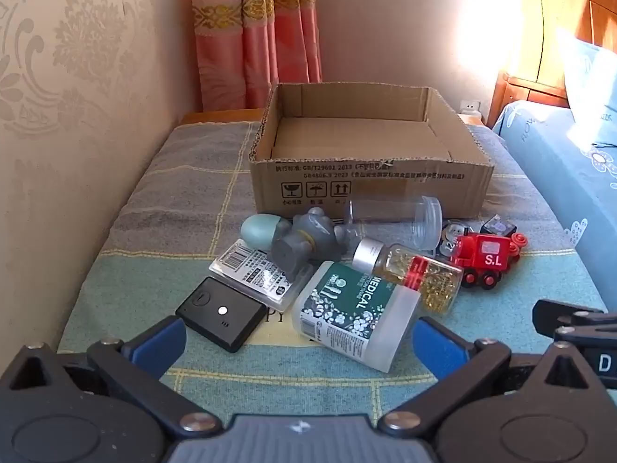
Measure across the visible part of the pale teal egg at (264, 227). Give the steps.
Physical span ≈ 4.2 cm
Endpoints: (247, 245), (276, 215)
Apparent span = sqrt((276 - 247)^2 + (245 - 215)^2) = 42 px
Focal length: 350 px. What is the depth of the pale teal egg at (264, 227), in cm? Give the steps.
Depth = focal length * physical span / apparent span = 350 * 4.2 / 42 = 35.0 cm
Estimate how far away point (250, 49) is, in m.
0.603
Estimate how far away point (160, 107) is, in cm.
52.7
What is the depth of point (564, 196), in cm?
69.6
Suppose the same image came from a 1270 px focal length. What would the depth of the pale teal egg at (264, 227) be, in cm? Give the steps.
Depth = focal length * physical span / apparent span = 1270 * 4.2 / 42 = 127.0 cm
